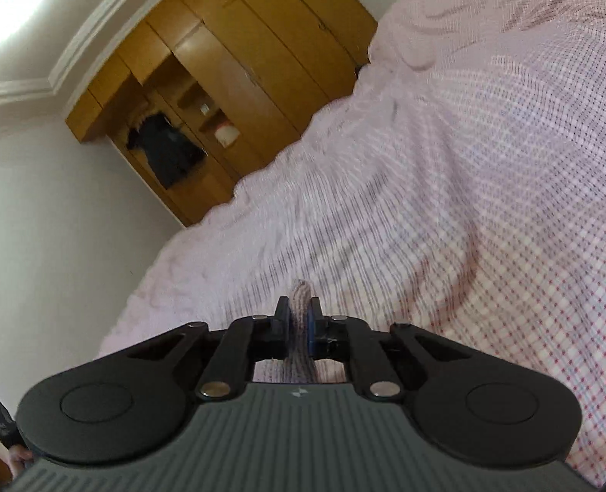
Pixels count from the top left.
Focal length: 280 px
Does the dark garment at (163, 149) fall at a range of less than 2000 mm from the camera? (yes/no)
no

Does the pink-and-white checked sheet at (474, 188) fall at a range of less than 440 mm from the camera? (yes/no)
yes

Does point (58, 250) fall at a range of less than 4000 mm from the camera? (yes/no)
yes

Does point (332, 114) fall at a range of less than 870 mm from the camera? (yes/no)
no

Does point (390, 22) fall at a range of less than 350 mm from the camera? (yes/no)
no

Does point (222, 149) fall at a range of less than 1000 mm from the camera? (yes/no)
no

